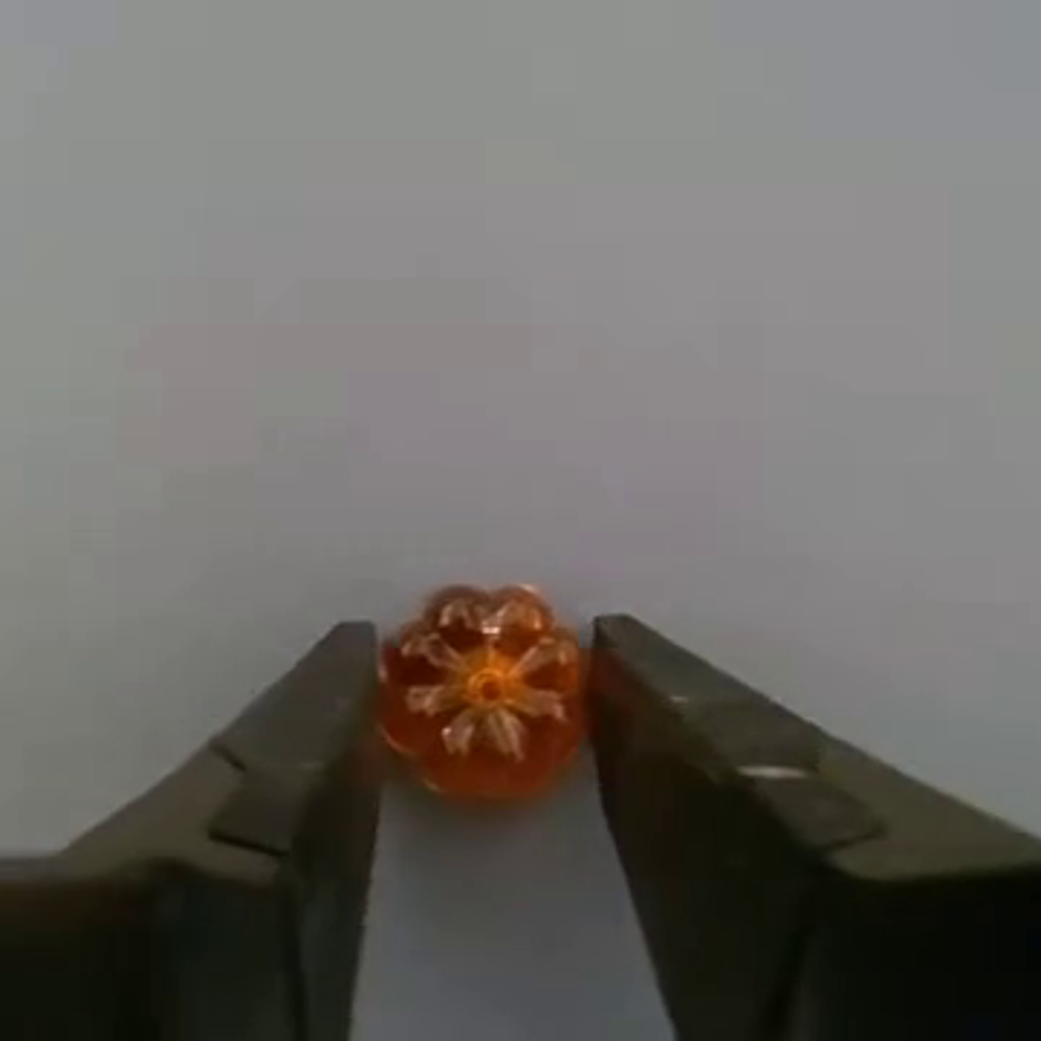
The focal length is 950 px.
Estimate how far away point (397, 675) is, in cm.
9.6
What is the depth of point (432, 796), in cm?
10.2
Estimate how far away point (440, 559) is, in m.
0.107
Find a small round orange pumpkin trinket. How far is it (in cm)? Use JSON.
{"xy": [478, 704], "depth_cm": 9.3}
